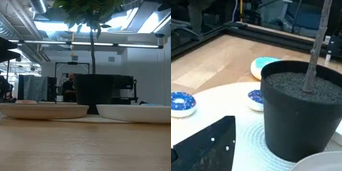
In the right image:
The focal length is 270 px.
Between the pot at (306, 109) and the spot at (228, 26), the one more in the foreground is the pot at (306, 109).
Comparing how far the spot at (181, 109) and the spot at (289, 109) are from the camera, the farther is the spot at (181, 109).
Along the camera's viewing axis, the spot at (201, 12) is 213.3cm out.
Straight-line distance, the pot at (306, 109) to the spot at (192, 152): 22.7cm.
